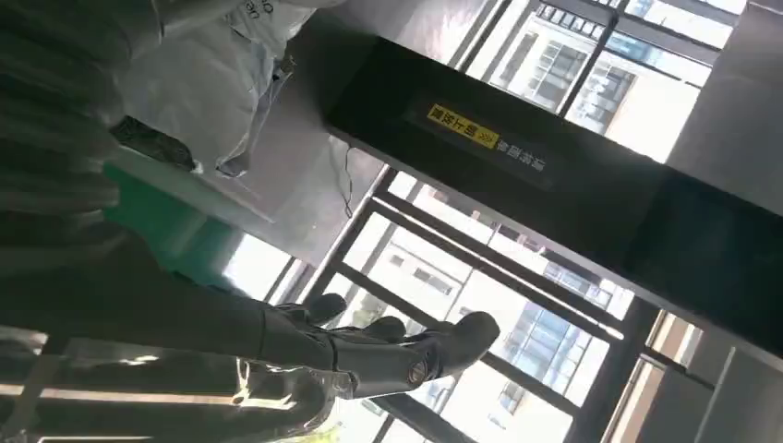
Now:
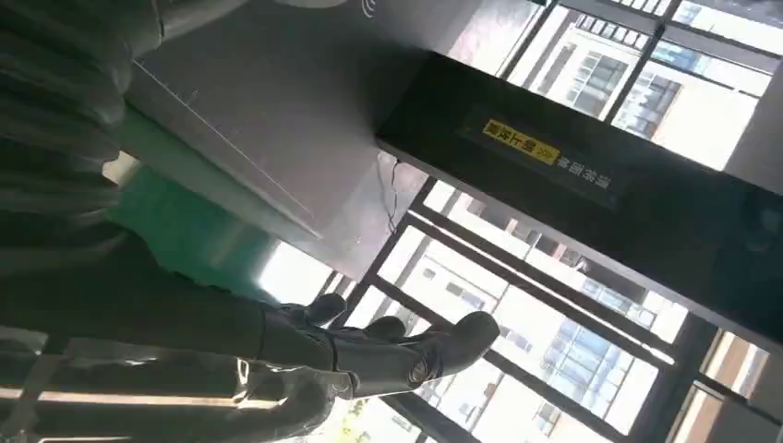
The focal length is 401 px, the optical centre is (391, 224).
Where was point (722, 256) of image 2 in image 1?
[642, 231]
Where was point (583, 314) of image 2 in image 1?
[544, 296]
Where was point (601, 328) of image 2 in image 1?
[561, 309]
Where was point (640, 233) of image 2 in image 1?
[571, 212]
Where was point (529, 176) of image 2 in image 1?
[471, 159]
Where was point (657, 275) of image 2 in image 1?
[586, 250]
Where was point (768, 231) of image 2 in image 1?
[681, 208]
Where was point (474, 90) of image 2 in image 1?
[419, 76]
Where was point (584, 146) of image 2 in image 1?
[521, 130]
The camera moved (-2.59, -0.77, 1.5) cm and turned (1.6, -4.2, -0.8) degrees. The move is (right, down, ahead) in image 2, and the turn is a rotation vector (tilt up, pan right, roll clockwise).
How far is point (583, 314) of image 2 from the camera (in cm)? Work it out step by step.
Match in image 1: (544, 296)
Lens distortion: small
Corrected for the turn = (544, 296) rotated by (-1.6, 4.2, 0.8) degrees = (579, 313)
Shift in x = 579 - 583 = -4 px, too small to triangulate
Depth ~ 219.7 cm
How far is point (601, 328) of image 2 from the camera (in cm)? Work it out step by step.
Match in image 1: (561, 309)
Lens distortion: small
Corrected for the turn = (561, 309) rotated by (-1.6, 4.2, 0.8) degrees = (597, 327)
Shift in x = 597 - 601 = -4 px, too small to triangulate
Depth ~ 216.2 cm
